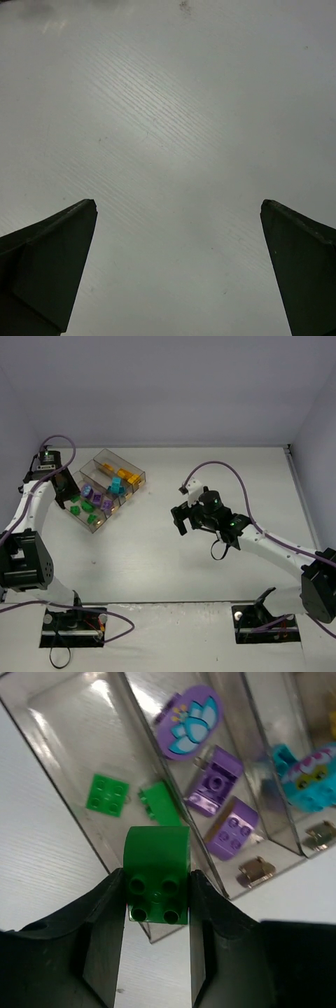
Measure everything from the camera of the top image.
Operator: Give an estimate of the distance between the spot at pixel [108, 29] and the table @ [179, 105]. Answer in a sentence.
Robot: The straight-line distance between the spot at pixel [108, 29] and the table @ [179, 105] is 0.117 meters.
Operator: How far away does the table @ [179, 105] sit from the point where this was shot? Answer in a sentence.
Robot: From where the picture was taken, the table @ [179, 105] is about 0.288 meters away.
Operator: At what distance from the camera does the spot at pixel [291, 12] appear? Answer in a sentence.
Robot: From where the picture was taken, the spot at pixel [291, 12] is about 0.299 meters away.
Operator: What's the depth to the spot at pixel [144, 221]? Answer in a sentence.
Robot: Seen from the camera, the spot at pixel [144, 221] lies at a depth of 0.273 meters.
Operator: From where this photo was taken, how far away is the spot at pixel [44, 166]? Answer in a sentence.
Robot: The spot at pixel [44, 166] appears at a camera distance of 0.283 meters.
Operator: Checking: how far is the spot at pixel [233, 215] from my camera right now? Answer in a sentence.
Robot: From the lens, the spot at pixel [233, 215] is about 0.271 meters away.
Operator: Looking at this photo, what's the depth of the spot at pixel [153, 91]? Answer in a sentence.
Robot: The range from the camera to the spot at pixel [153, 91] is 0.291 meters.
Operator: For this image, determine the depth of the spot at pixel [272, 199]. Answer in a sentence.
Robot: The camera sees the spot at pixel [272, 199] at a depth of 0.272 meters.
